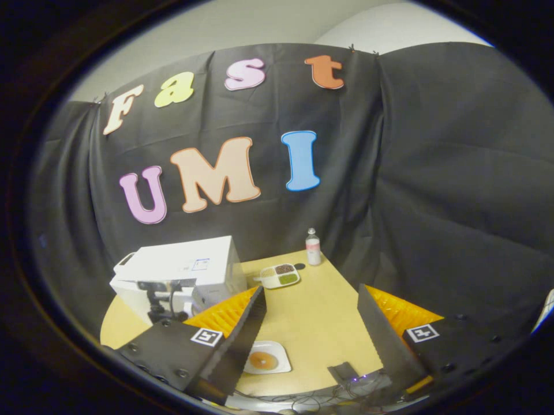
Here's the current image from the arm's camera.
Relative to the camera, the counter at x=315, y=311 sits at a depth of 0.496 m.
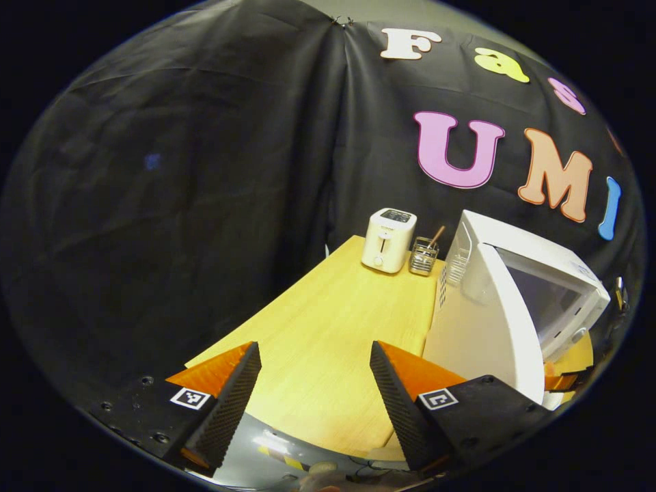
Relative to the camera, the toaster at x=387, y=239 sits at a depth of 0.568 m.
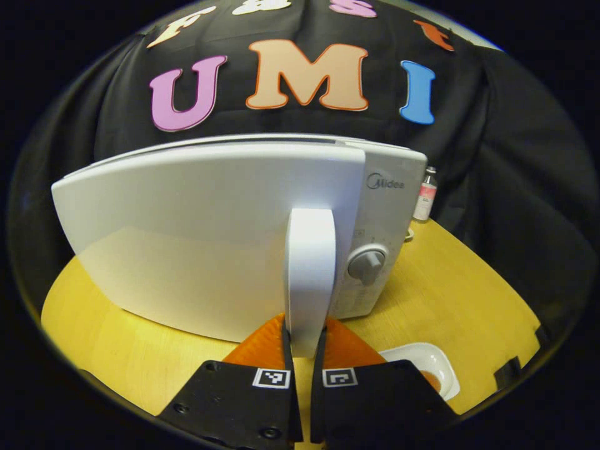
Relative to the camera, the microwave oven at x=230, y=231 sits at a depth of 0.117 m.
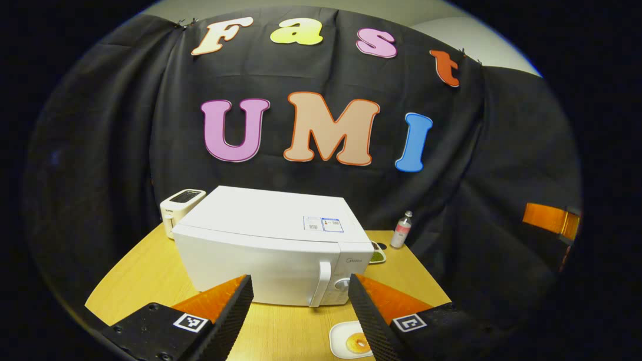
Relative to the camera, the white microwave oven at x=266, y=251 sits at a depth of 0.294 m.
